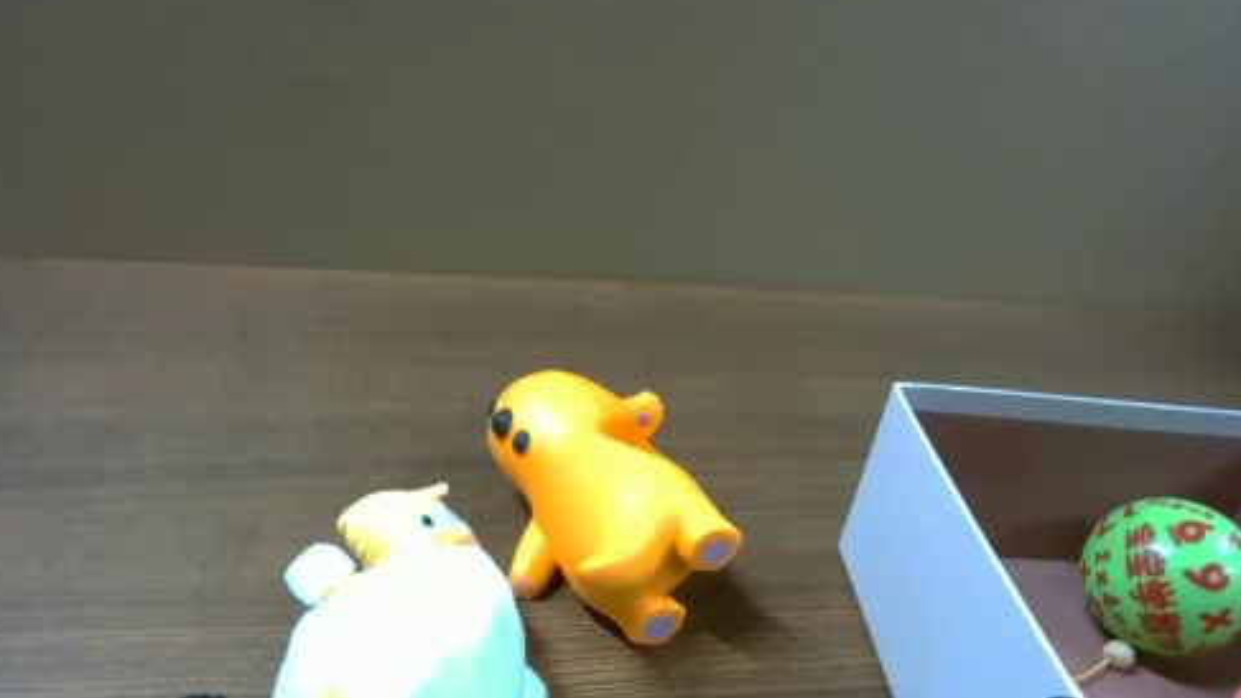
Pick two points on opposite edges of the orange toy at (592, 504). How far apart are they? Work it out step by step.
True span ≈ 13.0 cm
Endpoints: (517, 380), (672, 635)
Span in the image = √((672 − 517)² + (635 − 380)²) = 298 px
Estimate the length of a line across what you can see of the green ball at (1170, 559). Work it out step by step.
True span ≈ 6.2 cm
Endpoints: (1170, 500), (1170, 653)
Span in the image = 653 − 500 = 153 px
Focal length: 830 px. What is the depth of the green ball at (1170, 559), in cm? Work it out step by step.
Distance from the camera = focal length × true span ÷ span in the image = 830 × 6.2 ÷ 153 = 33.6 cm
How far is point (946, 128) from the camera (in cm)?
59.7
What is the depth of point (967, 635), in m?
0.26
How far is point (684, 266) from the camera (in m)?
0.63
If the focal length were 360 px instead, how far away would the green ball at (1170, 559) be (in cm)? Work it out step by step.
Distance from the camera = focal length × true span ÷ span in the image = 360 × 6.2 ÷ 153 = 14.6 cm
